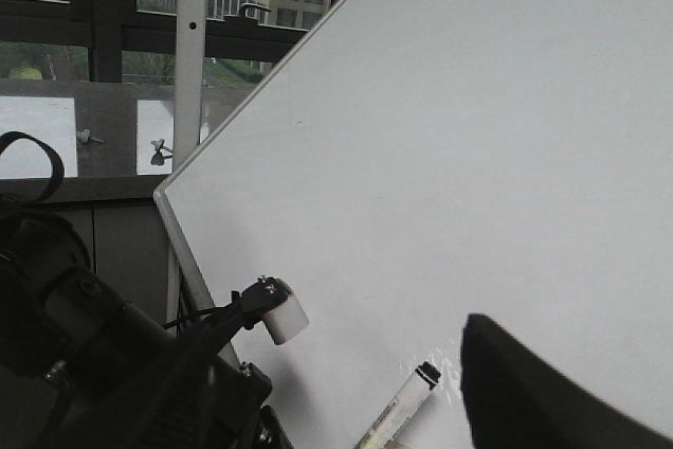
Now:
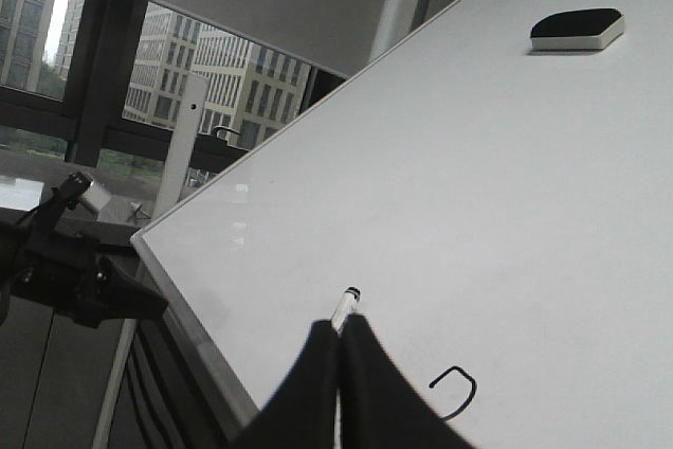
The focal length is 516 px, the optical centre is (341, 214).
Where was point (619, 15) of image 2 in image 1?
out of view
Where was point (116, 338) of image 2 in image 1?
[166, 286]
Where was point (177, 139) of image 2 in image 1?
[181, 70]
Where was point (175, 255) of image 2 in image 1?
[198, 226]
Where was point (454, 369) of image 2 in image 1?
out of view
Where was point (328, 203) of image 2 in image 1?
[369, 167]
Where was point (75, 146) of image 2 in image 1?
[95, 54]
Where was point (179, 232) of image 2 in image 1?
[201, 191]
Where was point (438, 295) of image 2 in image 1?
hidden
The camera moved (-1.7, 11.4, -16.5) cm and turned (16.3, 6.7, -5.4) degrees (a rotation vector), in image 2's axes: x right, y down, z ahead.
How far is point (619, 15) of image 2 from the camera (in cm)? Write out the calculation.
In image 1: out of view, so can't triangulate
Estimated depth ≈ 64.0 cm
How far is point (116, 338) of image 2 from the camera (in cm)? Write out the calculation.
In image 1: (166, 286)
Lens distortion: small
Corrected for the turn = (166, 286) rotated by (-16.3, -6.7, 5.4) degrees = (63, 432)
Shift in y = 432 − 338 = 94 px
Pixels from centre = 432 − 214 = 218 px
Depth = (focal length × move down − pixels from centre × move ahead) / shift = (516 × 11.4 − 218 × (-16.5)) / 94 = (5882.4 − (-3597)) / 94 = 9479.4 / 94 = 100.8 cm
